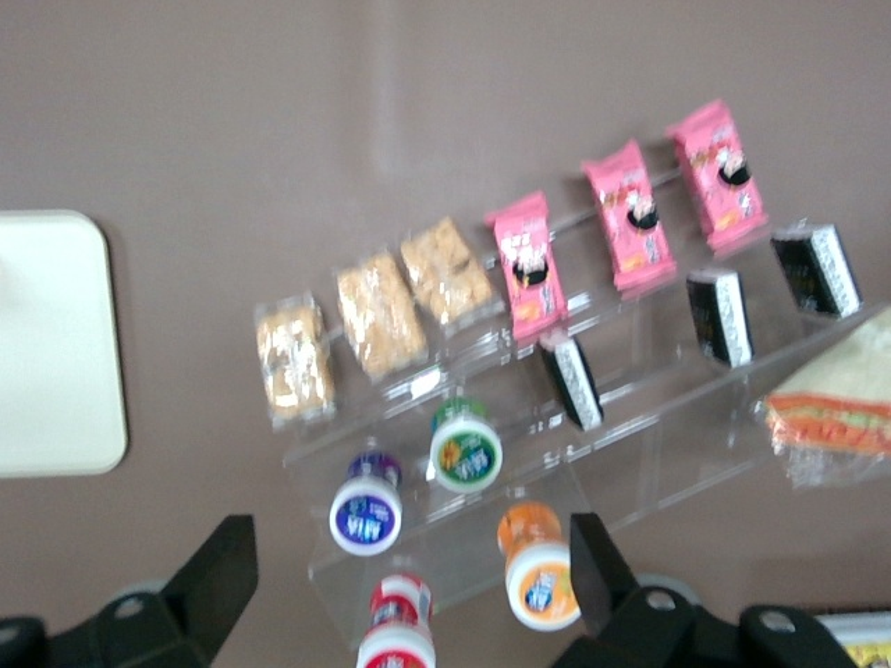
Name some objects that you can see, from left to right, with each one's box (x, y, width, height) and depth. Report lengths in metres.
1. white tray: [0, 212, 127, 265], 0.554 m
2. white yellow package: [255, 295, 81, 134], 0.512 m
3. clear acrylic display stand: [284, 218, 589, 426], 0.585 m
4. white yellow package: [337, 252, 90, 128], 0.514 m
5. white yellow package: [401, 217, 99, 116], 0.513 m
6. pink snack packet: [486, 192, 82, 149], 0.497 m
7. pink snack packet: [582, 139, 95, 152], 0.485 m
8. pink snack packet: [667, 100, 100, 150], 0.485 m

